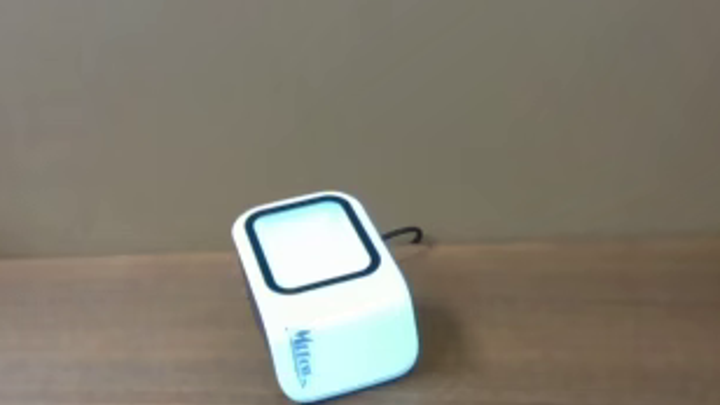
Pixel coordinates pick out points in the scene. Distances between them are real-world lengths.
distance pixel (x=113, y=26) to pixel (x=506, y=24): 316 millimeters
proximity winner pixel (x=24, y=270) vs pixel (x=506, y=24): Pixel (x=506, y=24)
nearer the camera, pixel (x=113, y=26) or pixel (x=447, y=338): Pixel (x=447, y=338)
pixel (x=333, y=385) depth (from camera): 444 millimeters
camera range to pixel (x=153, y=244): 704 millimeters
